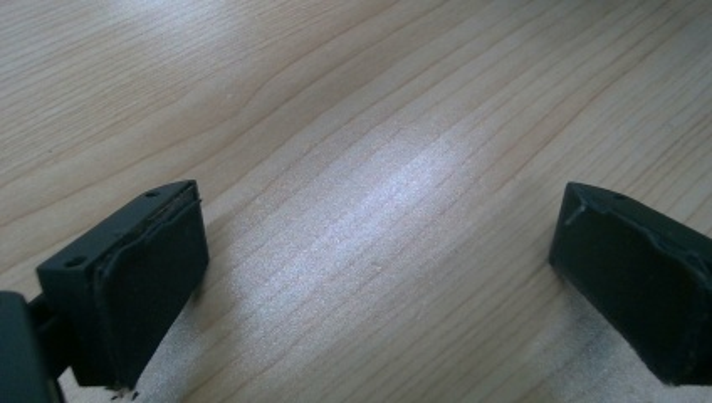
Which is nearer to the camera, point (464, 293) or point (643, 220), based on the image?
point (643, 220)

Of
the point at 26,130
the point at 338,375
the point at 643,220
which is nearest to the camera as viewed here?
the point at 643,220

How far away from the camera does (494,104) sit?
11.8 cm

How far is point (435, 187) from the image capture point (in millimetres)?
106

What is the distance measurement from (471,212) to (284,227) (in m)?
0.053

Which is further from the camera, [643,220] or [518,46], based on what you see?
[518,46]

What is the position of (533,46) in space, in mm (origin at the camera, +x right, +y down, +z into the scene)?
(63, -55, 128)

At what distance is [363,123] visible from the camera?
0.375 ft

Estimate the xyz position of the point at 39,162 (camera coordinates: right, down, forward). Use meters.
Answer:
(-0.093, -0.012, 0.106)

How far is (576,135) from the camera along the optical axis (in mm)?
114

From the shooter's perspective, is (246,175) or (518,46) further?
(518,46)

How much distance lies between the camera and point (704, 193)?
107 mm

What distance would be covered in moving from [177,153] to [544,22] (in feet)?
0.445

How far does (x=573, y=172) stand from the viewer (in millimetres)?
109

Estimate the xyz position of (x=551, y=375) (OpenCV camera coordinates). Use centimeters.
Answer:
(4.7, 4.2, 8.8)

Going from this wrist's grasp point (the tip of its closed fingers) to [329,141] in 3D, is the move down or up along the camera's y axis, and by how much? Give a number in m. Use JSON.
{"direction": "up", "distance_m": 0.020}

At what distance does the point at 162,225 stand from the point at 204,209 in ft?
0.113

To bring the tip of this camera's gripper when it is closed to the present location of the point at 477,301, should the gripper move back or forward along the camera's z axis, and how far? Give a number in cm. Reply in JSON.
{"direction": "back", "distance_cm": 1.7}

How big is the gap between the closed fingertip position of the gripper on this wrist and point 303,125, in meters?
0.037

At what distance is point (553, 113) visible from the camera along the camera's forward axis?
0.117 m

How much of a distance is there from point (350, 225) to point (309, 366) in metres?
0.037

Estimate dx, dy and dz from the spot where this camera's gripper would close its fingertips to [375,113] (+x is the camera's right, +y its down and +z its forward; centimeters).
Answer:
(-0.4, -3.0, 0.4)

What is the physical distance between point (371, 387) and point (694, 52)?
157 mm

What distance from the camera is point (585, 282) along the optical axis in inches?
2.98

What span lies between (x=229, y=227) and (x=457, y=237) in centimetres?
6.3

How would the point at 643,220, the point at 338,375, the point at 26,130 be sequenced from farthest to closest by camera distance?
the point at 26,130 → the point at 338,375 → the point at 643,220

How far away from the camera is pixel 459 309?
9.3 centimetres
